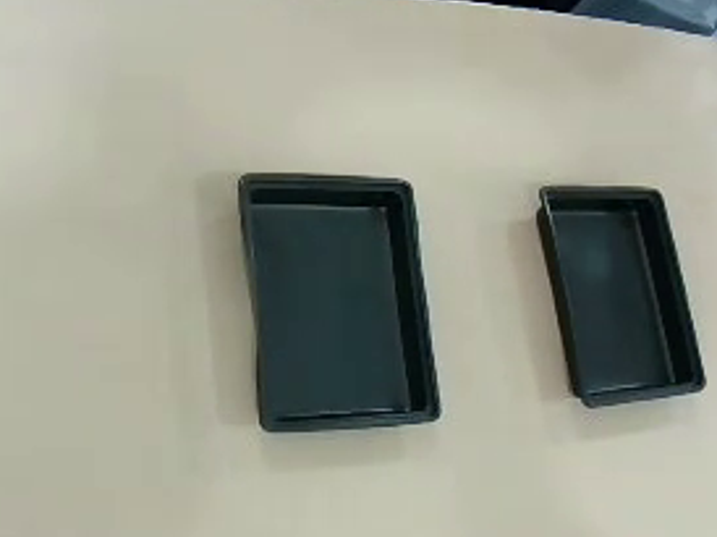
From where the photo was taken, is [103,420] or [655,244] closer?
[103,420]

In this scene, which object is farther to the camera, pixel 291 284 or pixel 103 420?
pixel 291 284

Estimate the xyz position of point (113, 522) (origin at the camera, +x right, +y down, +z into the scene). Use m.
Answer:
(-0.165, 0.168, 0.602)

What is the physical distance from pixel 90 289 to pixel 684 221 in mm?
560

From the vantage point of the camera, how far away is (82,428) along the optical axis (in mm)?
613

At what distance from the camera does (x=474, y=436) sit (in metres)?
0.727

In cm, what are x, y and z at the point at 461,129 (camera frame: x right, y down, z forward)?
(8.9, -12.1, 80.8)

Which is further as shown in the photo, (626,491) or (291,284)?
(626,491)

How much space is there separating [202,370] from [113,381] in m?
0.064

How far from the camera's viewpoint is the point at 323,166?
74.3 centimetres

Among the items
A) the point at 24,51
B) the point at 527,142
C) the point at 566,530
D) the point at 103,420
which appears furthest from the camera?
the point at 527,142

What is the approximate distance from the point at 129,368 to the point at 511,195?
14.21 inches

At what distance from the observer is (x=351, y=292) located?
2.362 ft

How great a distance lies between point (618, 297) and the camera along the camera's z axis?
821 millimetres

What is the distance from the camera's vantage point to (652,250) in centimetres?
84.0

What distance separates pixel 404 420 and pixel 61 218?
286 millimetres

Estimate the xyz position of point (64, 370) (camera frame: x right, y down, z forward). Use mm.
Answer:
(-201, 66, 619)

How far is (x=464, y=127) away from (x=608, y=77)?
0.190 metres

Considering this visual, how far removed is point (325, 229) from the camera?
28.60 inches

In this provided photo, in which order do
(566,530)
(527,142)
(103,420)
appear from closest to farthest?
1. (103,420)
2. (566,530)
3. (527,142)

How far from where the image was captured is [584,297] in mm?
805

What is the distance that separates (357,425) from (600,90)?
43.4 centimetres

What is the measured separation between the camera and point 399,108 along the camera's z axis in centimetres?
78.9
